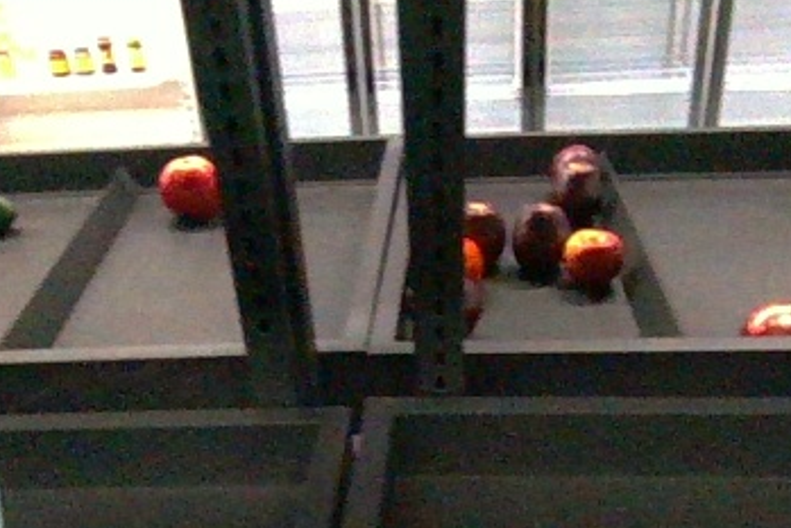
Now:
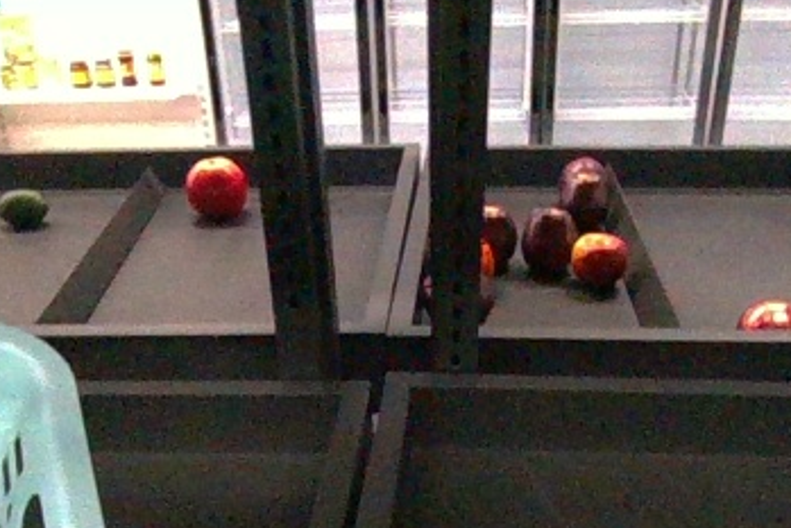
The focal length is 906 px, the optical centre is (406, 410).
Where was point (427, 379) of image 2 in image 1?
[410, 405]
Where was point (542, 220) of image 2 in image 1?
[532, 217]
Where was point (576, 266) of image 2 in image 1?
[569, 265]
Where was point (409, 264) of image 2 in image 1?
[392, 270]
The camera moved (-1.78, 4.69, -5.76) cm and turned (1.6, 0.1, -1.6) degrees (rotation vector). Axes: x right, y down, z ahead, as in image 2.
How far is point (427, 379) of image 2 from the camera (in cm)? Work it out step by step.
Same point in image 1: (410, 405)
Lens distortion: small
Without the rotation = (410, 405) rotated by (-1.6, -0.1, 1.6) degrees = (408, 430)
Shift in y = 430 - 379 = 51 px
Pixels from centre = 430 - 410 = 20 px
Depth = (focal length * move down - pixels from centre * move ahead) / shift = (906 * 4.69 - 20 * (-5.76)) / 51 = (4249.14 - (-115.2)) / 51 = 4364.34 / 51 = 85.6 cm
